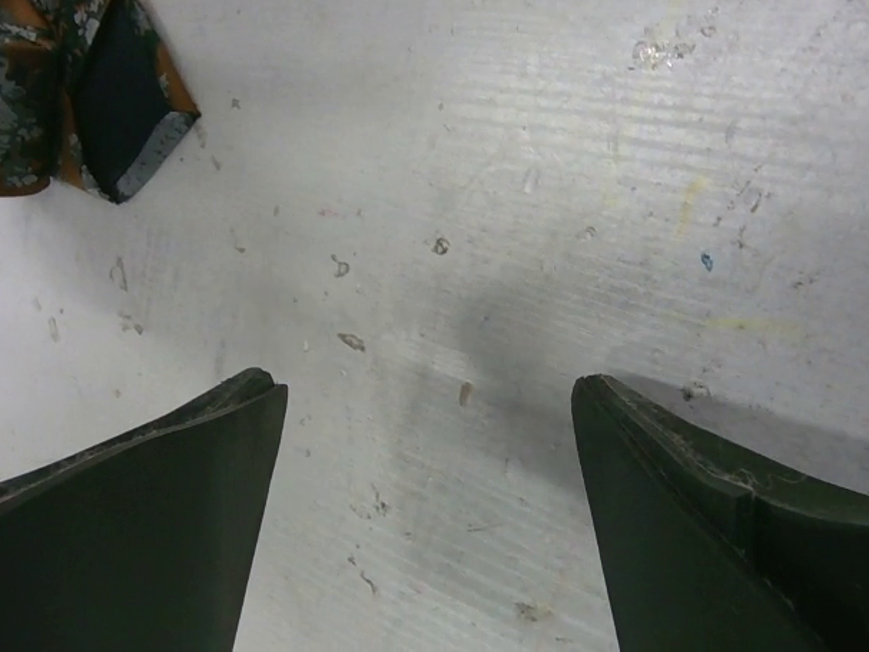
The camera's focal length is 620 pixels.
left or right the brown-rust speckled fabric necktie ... left
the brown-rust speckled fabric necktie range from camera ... 23.2 centimetres
